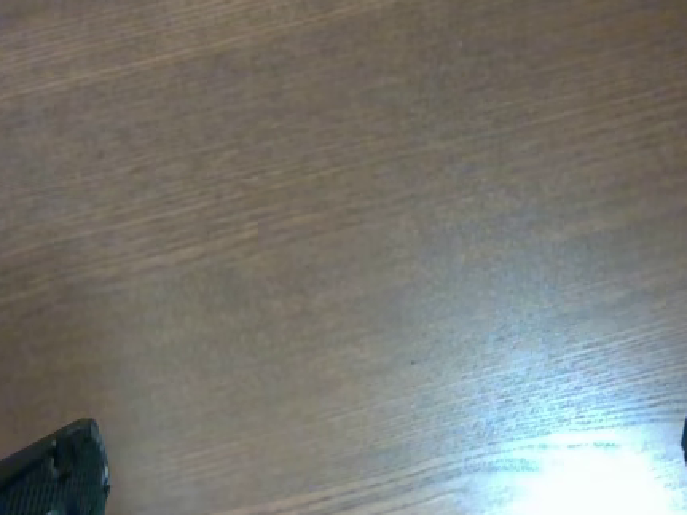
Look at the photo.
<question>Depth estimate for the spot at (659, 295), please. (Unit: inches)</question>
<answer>About 11.5 in from the camera.</answer>
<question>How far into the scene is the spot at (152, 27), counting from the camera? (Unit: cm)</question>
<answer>I'd say 25.6 cm.</answer>
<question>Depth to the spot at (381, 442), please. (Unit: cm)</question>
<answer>Estimated at 29.4 cm.</answer>
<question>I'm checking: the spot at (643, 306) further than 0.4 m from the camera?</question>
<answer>no</answer>
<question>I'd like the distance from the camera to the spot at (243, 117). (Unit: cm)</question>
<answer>Somewhere near 26.5 cm.</answer>
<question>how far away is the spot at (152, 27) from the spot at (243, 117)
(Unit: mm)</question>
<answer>My estimate is 61 mm.</answer>
